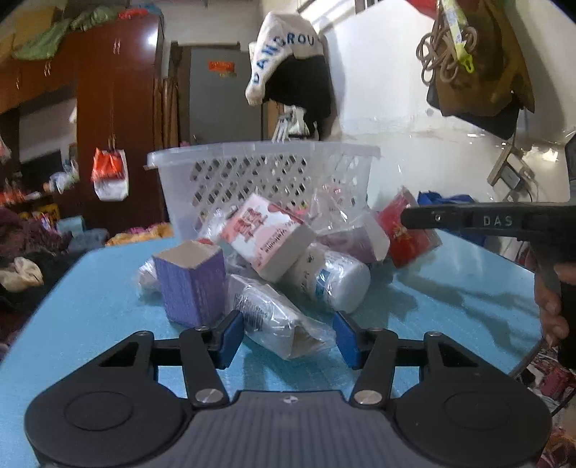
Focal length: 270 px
If I'm looking through this camera, how far away is the spot at 118,189? -> 1.93 m
In the actual world, the spot at 143,258 is how far from the spot at 503,337? -> 0.40 m
The spot at 198,51 — depth? -> 2.02 m
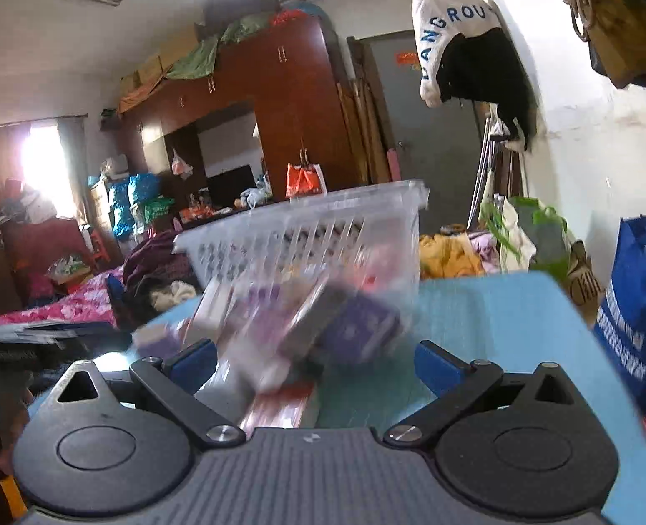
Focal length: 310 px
If I'm looking through this camera, how far away is the spot at 409,53? -> 2.18 m
In the actual world, the spot at 310,79 is how far from the spot at 409,53? -> 0.91 m
The spot at 368,48 — depth? -> 2.35 m
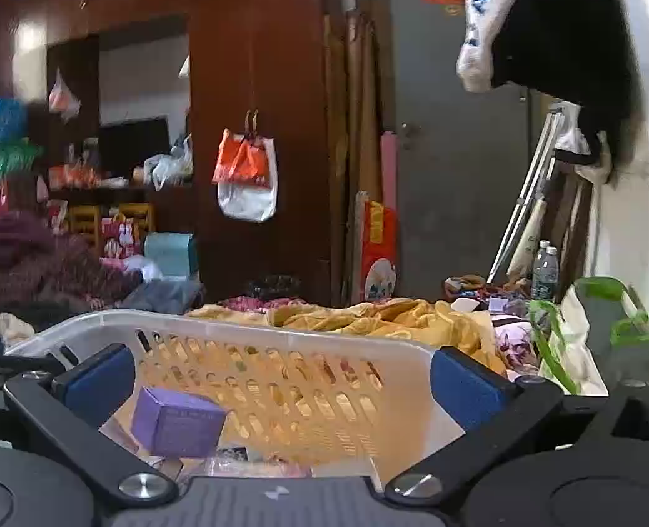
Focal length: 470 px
If I'm looking through this camera, how far away is the spot at 381,63? -> 2.51 m
In the actual world, the spot at 566,349 is how far from the spot at 304,224? -> 1.85 m
The spot at 593,381 — depth? -> 0.57 m
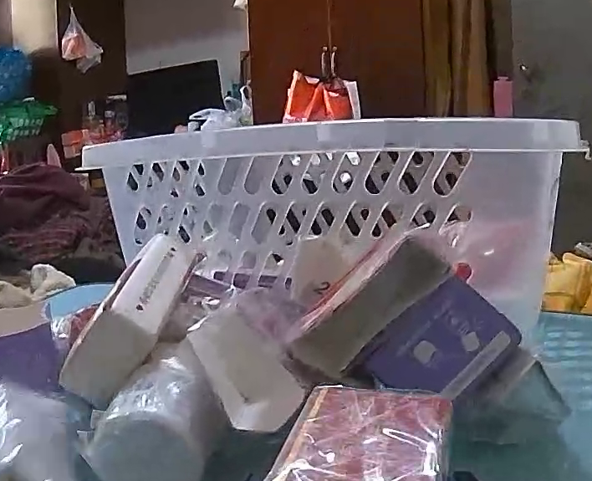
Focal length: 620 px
If I'm looking through this camera, how far away is the spot at 209,45? -> 3.24 m
In the actual world, the spot at 498,442 is how far from the spot at 209,45? -> 3.26 m
The spot at 518,303 — depth? -> 0.29 m
